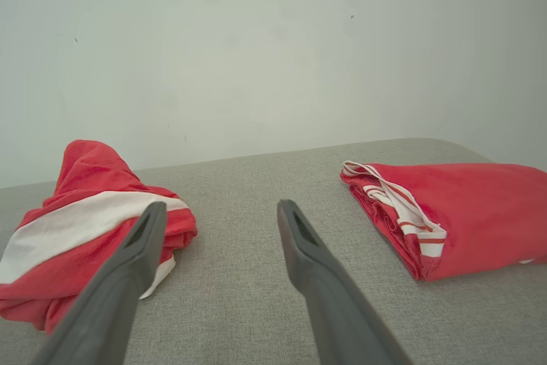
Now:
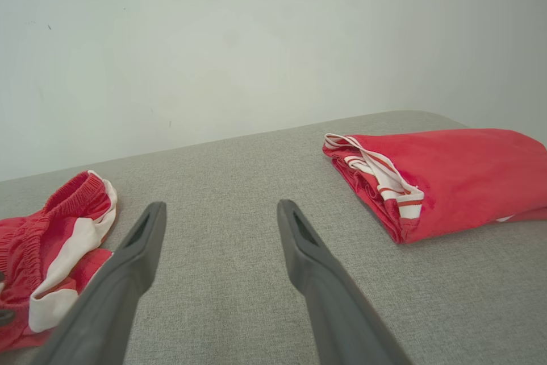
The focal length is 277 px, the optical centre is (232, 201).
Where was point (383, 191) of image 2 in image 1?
[403, 225]
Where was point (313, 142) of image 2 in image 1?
[330, 167]
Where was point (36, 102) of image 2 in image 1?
[57, 110]
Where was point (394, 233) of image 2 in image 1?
[414, 269]
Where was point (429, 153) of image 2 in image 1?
[449, 188]
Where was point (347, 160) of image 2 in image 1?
[366, 189]
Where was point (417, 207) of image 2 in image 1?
[439, 246]
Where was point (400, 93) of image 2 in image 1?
[417, 119]
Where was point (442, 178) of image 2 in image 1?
[463, 215]
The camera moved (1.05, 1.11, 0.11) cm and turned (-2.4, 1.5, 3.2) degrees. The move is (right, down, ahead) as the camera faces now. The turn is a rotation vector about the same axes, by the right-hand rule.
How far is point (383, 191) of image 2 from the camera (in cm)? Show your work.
In image 1: (403, 225)
Lens distortion: small
Corrected for the turn = (403, 225) rotated by (2.4, -1.5, -3.2) degrees = (394, 204)
Shift in y = 204 − 191 = 13 px
Pixels from centre = 204 − 201 = 3 px
Depth = (focal length × move down − pixels from centre × move ahead) ÷ shift = (277 × 1.11 − 3 × 0.11) ÷ 13 = (307.47 − 0.33) ÷ 13 = 307.14 ÷ 13 = 23.6 cm
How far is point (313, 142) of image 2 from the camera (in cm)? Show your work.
In image 1: (330, 167)
Lens distortion: small
Corrected for the turn = (330, 167) rotated by (2.4, -1.5, -3.2) degrees = (320, 150)
Shift in y = 150 − 142 = 8 px, too small to triangulate
Depth ≈ 39.3 cm
